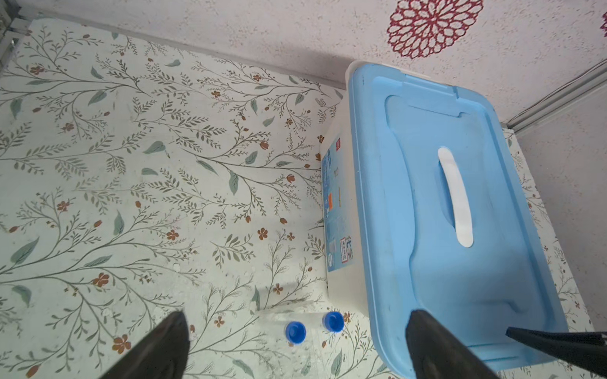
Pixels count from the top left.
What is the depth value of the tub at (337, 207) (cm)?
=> 38.3 centimetres.
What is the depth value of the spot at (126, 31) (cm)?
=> 45.3 centimetres.
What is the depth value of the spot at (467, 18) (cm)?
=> 48.8 centimetres.
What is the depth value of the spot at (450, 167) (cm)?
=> 31.3 centimetres.
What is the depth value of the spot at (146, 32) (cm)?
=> 47.7 centimetres.
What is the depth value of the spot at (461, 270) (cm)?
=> 27.1 centimetres.
